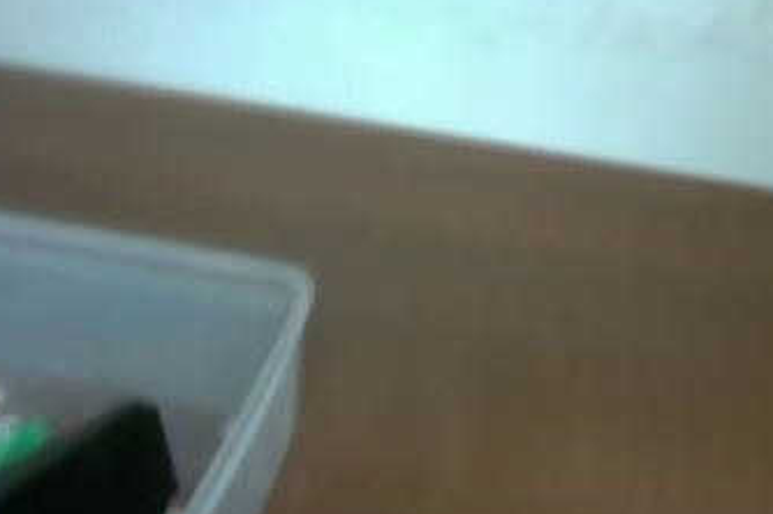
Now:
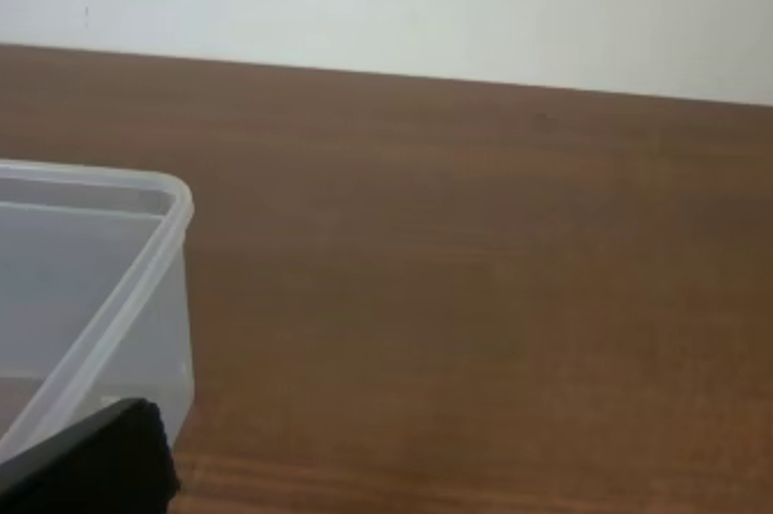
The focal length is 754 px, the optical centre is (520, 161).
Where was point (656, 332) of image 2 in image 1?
[656, 406]
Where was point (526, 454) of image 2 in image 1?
[541, 502]
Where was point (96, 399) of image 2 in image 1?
[247, 446]
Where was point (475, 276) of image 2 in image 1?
[513, 342]
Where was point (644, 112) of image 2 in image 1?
[672, 192]
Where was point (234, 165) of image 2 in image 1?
[320, 221]
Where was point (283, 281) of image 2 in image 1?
[358, 333]
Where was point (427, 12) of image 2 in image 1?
[489, 89]
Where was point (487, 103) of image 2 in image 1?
[534, 173]
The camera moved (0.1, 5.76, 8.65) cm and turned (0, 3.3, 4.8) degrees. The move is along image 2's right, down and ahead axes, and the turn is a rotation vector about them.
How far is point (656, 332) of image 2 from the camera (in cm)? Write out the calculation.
Same point in image 1: (656, 406)
Lens distortion: small
With the camera's turn undone = (656, 406) rotated by (0, -3.3, -4.8) degrees = (631, 393)
Parallax in y = 393 - 332 = 61 px
Pixels from centre = 393 - 161 = 232 px
Depth = (focal length · move down - pixels from centre · move ahead) / parallax = (754 · 5.76 - 232 · 8.65) / 61 = (4343.04 - 2006.8) / 61 = 2336.24 / 61 = 38.3 cm
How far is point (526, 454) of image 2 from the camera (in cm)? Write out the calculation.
Same point in image 1: (541, 502)
Lens distortion: small
With the camera's turn undone = (541, 502) rotated by (0, -3.3, -4.8) degrees = (526, 501)
Parallax in y = 501 - 454 = 47 px
Pixels from centre = 501 - 161 = 340 px
Depth = (focal length · move down - pixels from centre · move ahead) / parallax = (754 · 5.76 - 340 · 8.65) / 47 = (4343.04 - 2941) / 47 = 1402.04 / 47 = 29.8 cm
